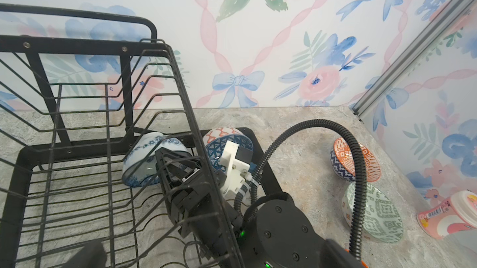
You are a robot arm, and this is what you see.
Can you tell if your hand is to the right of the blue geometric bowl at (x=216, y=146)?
No.
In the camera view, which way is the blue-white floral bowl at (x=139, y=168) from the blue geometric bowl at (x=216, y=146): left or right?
Left.
